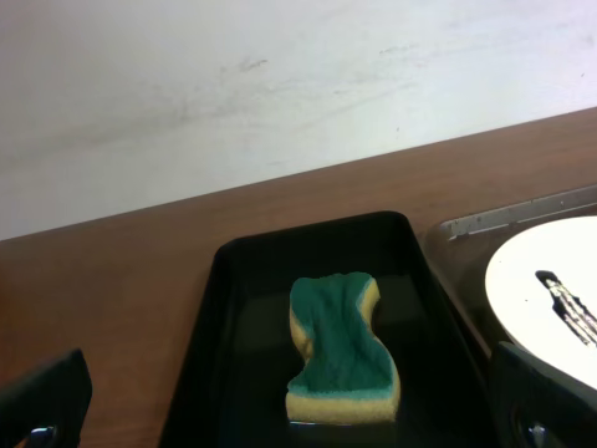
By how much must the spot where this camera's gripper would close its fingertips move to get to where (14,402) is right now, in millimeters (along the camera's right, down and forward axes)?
(-47, -3, -27)

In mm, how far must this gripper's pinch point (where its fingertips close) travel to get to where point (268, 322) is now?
263

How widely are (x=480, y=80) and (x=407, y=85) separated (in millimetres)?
104

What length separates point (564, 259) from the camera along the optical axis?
1.098 ft

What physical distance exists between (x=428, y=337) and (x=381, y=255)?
110mm

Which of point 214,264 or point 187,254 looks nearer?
point 214,264

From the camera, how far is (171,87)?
556 millimetres

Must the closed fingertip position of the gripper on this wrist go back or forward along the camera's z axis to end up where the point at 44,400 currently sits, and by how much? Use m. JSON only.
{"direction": "back", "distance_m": 0.019}

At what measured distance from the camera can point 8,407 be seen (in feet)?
0.22

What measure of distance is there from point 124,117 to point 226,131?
14.6cm

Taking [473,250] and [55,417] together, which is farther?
[473,250]

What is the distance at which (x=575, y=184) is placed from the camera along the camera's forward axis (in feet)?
1.41

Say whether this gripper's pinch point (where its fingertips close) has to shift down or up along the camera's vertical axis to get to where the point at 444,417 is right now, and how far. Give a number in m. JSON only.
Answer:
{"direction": "down", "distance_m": 0.084}

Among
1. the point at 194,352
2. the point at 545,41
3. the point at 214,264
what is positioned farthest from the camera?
the point at 545,41

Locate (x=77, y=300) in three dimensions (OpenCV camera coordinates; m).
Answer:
(-0.253, 0.088, 0.455)

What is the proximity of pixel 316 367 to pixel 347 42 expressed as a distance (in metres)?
0.44

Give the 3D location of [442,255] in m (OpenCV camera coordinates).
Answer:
(0.133, 0.029, 0.377)

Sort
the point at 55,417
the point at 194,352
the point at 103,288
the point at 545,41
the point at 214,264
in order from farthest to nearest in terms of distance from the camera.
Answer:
the point at 545,41
the point at 103,288
the point at 214,264
the point at 194,352
the point at 55,417

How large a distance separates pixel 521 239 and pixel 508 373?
0.29m

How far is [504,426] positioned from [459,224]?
1.107 ft

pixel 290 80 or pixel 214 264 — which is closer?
pixel 214 264

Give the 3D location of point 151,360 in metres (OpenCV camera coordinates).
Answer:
(-0.128, 0.118, 0.347)

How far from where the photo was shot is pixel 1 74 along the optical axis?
1.760 ft

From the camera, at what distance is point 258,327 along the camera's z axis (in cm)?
34.8

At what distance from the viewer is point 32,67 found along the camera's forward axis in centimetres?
53.4

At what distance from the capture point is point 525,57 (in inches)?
22.04

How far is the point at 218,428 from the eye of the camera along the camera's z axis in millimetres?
273
